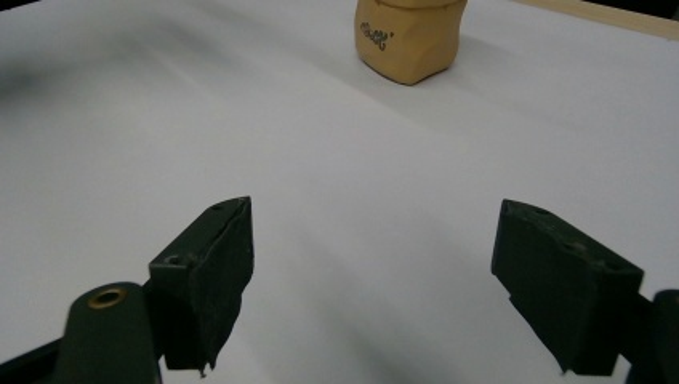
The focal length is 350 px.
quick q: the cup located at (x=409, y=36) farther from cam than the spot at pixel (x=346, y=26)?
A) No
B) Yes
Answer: A)
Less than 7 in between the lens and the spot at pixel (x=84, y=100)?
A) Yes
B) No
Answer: B)
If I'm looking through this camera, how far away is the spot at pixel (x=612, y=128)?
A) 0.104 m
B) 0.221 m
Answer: B)
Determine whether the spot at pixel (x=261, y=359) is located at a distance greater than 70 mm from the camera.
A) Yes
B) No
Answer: A)
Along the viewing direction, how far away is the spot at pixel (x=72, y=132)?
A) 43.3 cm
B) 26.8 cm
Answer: B)
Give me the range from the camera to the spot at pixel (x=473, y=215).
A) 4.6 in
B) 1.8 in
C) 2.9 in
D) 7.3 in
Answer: D)
